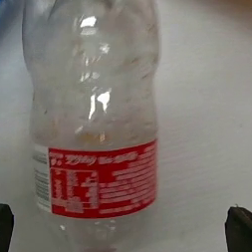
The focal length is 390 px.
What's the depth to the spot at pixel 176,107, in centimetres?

23.0 centimetres

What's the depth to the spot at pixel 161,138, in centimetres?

23.2 centimetres

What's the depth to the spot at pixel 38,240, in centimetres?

22.9 centimetres

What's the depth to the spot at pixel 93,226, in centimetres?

17.8 centimetres

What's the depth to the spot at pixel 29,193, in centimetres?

22.4 centimetres

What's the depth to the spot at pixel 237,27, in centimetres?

22.8 centimetres

